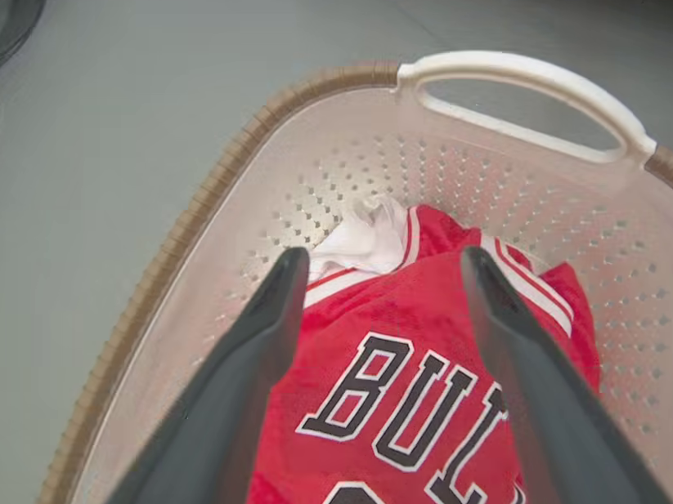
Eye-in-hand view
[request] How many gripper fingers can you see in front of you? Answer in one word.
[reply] Two
[request] Need depth of the surface at (289, 9) from the camera. (Unit: millimeters)
[reply] 405 millimetres
[request] How far into the scene is the surface at (216, 194), counting from the camera in millimeters?
[reply] 190 millimetres
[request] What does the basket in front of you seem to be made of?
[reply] The basket seems to be made of plastic.
[request] The surface at (73, 17) and the red jersey at (398, 372): which one is nearer to the camera?
[reply] the red jersey at (398, 372)
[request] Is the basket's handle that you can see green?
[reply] No, it's white.
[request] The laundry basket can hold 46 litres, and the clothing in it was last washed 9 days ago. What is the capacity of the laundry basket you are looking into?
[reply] 46 litres
